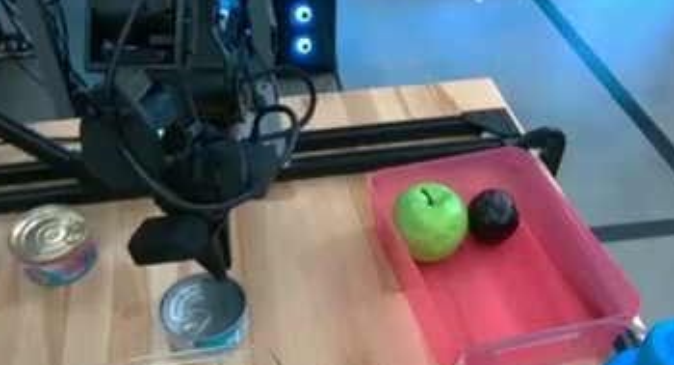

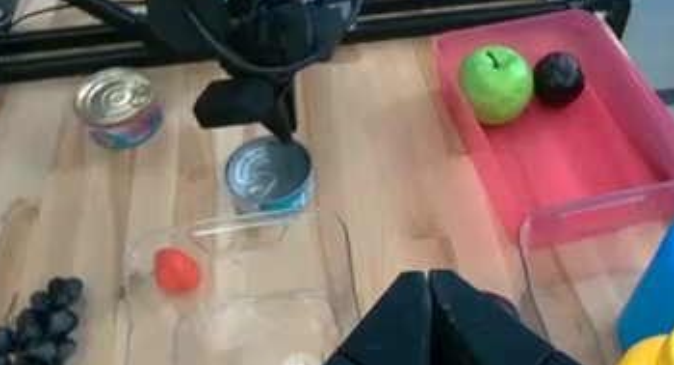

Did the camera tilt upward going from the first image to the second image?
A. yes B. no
B
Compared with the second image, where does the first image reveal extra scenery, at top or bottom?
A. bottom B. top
B
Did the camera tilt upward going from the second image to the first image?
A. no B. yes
B
